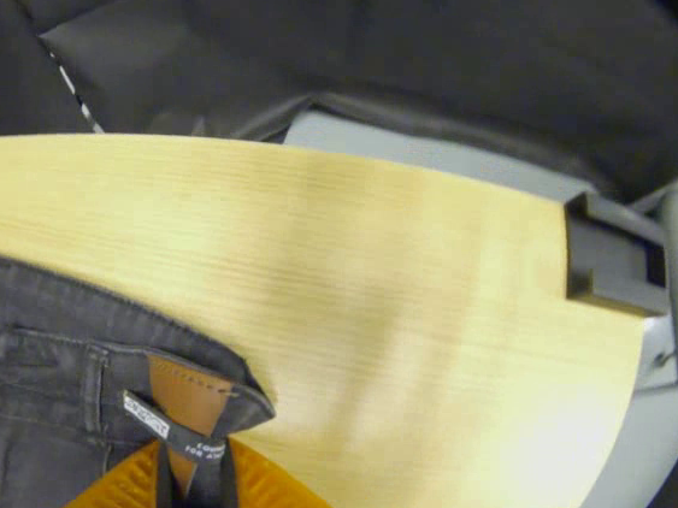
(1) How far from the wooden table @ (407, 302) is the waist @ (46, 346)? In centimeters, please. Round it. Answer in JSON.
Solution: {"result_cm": 15}
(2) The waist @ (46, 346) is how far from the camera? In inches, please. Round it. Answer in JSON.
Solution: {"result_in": 5}
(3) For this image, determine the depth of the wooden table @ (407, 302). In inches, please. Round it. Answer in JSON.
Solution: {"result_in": 6}
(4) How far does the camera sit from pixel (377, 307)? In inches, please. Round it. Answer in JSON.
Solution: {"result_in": 6}
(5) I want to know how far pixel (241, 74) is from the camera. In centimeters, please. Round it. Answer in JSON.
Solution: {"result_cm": 86}
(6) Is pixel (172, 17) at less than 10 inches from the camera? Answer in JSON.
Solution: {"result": false}
